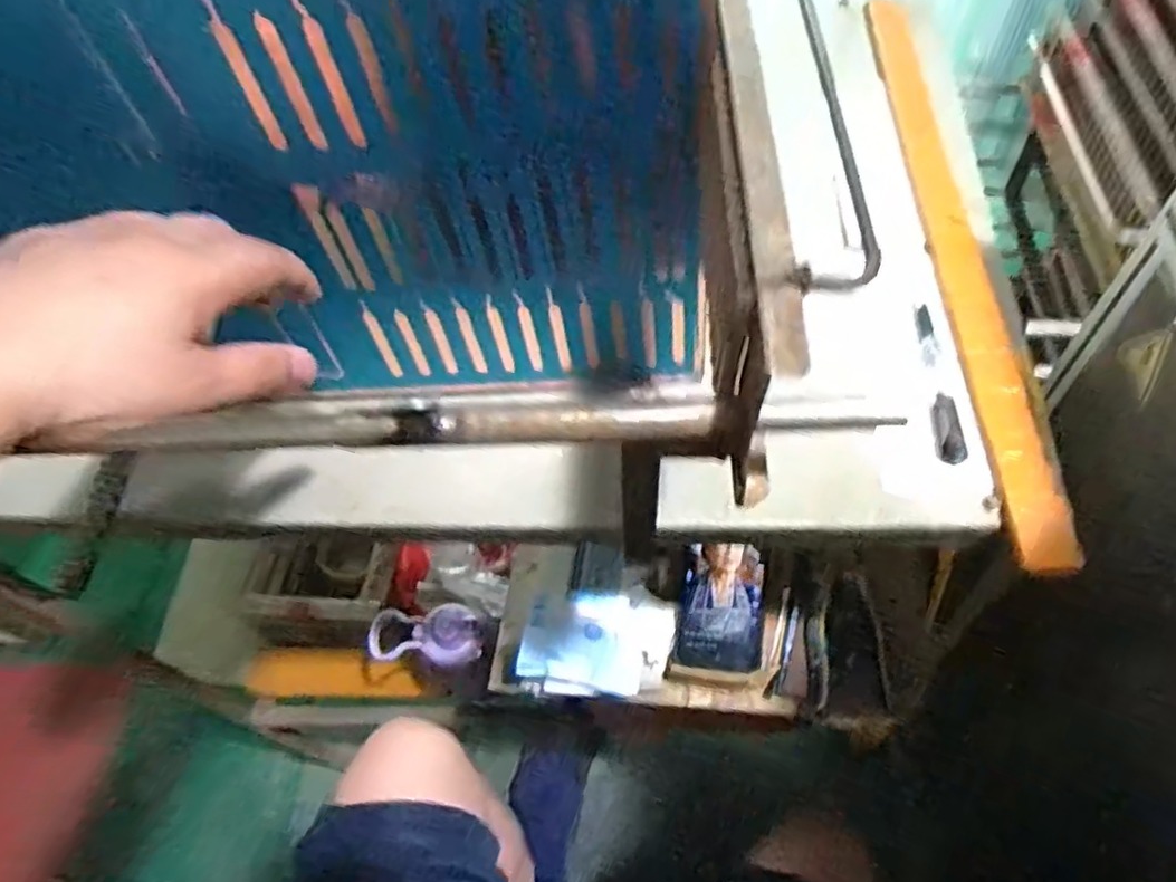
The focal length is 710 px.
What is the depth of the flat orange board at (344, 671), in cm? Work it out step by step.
Opposite edges: (242, 681), (423, 683)
True span: about 22.4 cm
Apparent span = sqrt((423 - 242)^2 + (683 - 681)^2) = 181 px
Depth = focal length * true span / apparent span = 710 * 22.4 / 181 = 87.9 cm
